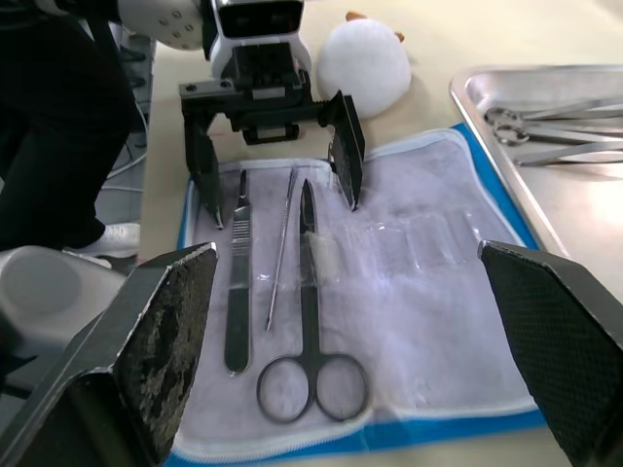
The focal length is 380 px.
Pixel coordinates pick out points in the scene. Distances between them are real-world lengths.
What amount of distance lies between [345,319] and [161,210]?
12.4 cm

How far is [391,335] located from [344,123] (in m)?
0.13

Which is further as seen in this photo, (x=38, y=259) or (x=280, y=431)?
(x=38, y=259)

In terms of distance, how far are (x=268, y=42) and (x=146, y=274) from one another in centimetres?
19.0

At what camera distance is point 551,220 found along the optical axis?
23.0 centimetres

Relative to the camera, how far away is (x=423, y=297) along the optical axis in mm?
183

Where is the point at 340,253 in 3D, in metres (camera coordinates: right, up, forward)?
(0.015, -0.012, 0.198)

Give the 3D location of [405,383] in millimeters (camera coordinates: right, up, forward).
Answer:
(39, -65, 159)

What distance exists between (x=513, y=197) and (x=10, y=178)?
35.02 inches

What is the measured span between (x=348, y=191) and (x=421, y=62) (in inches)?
7.43

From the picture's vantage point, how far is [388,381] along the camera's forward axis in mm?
159

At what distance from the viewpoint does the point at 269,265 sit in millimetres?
192

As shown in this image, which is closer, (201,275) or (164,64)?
(201,275)

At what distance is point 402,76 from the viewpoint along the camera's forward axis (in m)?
0.29

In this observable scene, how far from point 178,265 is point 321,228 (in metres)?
0.14

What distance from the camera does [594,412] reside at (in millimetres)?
60

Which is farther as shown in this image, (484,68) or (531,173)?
(484,68)

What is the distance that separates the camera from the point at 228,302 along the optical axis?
178 millimetres

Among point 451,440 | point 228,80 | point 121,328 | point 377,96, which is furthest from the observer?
point 377,96

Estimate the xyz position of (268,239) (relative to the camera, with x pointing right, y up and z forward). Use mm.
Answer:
(-23, -5, 202)

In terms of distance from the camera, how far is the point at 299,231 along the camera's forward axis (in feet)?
0.68

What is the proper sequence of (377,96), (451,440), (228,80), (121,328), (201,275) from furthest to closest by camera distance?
1. (377,96)
2. (228,80)
3. (451,440)
4. (201,275)
5. (121,328)

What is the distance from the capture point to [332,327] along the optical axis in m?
0.17
